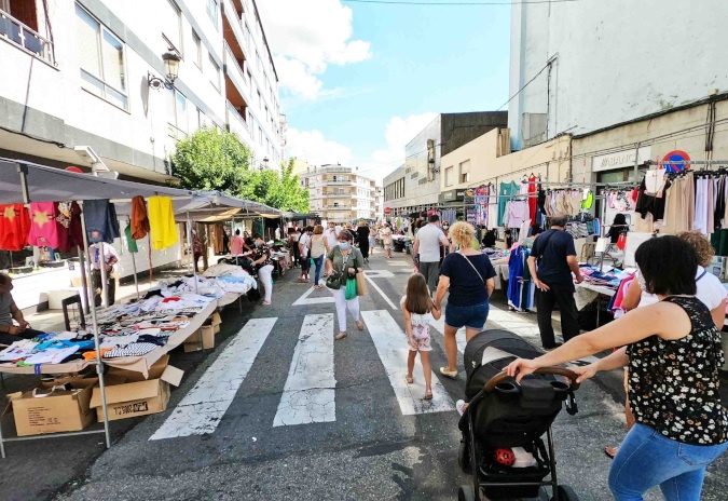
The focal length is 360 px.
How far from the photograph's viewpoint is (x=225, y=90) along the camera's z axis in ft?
64.8

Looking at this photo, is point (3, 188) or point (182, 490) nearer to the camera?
point (182, 490)

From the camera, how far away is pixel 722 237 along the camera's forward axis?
18.0 ft

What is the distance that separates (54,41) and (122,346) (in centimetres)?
699

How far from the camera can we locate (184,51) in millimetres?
13789

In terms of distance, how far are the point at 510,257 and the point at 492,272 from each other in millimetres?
4003

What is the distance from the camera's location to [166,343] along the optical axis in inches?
170

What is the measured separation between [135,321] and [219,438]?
279cm

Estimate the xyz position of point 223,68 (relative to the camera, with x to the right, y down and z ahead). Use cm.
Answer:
(-718, -931, 1862)

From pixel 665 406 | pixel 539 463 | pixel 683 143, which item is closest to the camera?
pixel 665 406

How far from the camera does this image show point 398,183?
153 ft

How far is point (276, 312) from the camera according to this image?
8180 millimetres

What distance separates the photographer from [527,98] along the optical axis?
1580 cm

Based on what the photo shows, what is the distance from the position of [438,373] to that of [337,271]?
91.5 inches

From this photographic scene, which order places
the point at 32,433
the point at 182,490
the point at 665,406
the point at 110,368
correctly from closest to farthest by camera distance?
the point at 665,406 → the point at 182,490 → the point at 32,433 → the point at 110,368

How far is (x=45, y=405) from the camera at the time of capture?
359 cm

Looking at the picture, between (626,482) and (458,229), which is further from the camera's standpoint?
(458,229)

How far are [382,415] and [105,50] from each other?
1093 cm

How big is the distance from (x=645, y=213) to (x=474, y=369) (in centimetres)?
514

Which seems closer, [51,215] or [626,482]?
[626,482]

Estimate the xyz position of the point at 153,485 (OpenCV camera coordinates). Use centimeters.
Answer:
(-166, 185, 287)

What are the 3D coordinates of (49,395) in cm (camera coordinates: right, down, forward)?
(-315, 145, 364)

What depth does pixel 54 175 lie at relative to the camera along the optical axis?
319 centimetres
